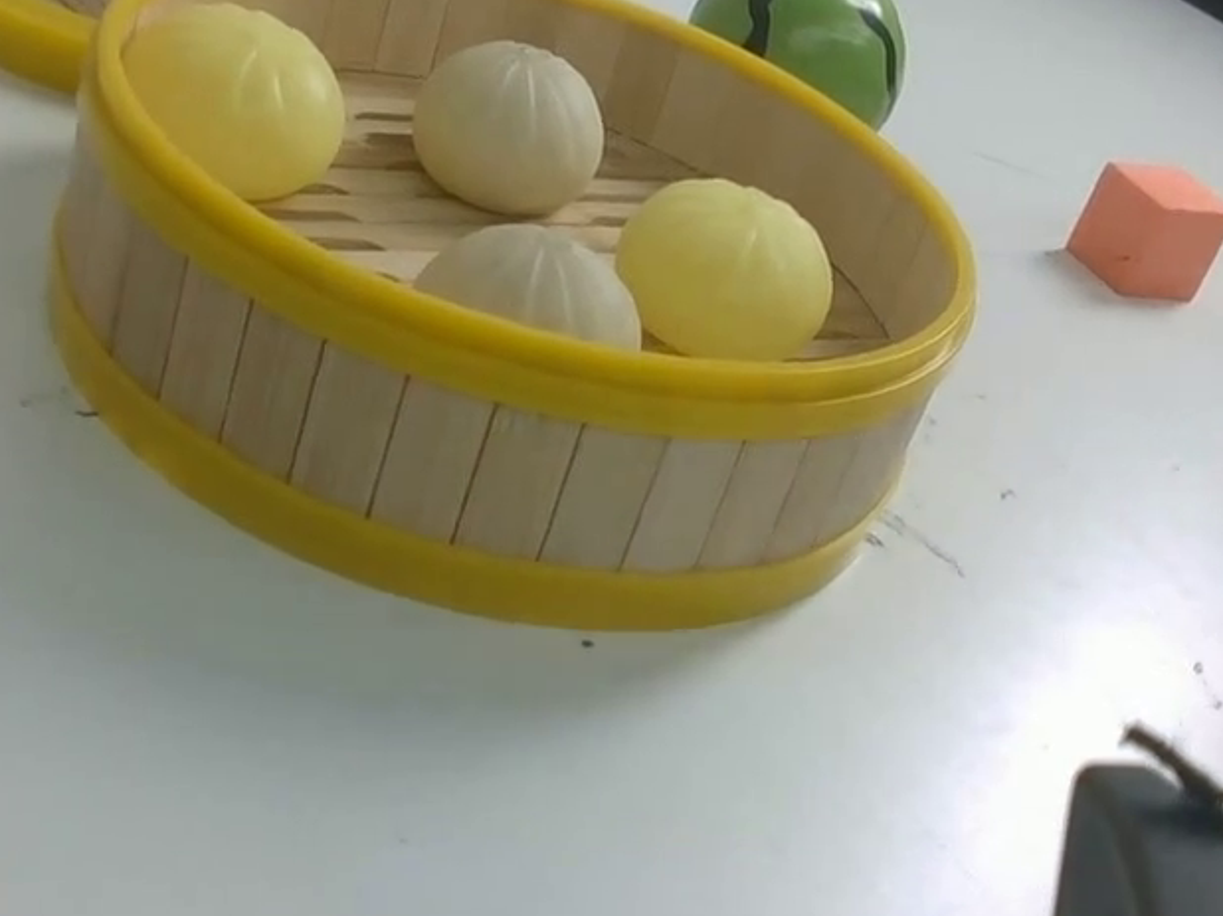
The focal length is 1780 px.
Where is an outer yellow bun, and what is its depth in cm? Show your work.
Location: (224, 70)
Edges: (169, 18), (324, 173)
Apparent size = sqrt((324 - 169)^2 + (173 - 18)^2) = 219 px
Physical size ≈ 5.1 cm
Depth = focal length * physical size / apparent size = 1780 * 5.1 / 219 = 41.5 cm
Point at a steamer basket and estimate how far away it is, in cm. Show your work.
Location: (523, 475)
Edges: (72, 169), (919, 415)
Apparent size = sqrt((919 - 72)^2 + (415 - 169)^2) = 882 px
Physical size ≈ 19.6 cm
Depth = focal length * physical size / apparent size = 1780 * 19.6 / 882 = 39.6 cm
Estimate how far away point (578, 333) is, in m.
0.369
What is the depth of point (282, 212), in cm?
42.5
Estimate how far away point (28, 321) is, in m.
0.420
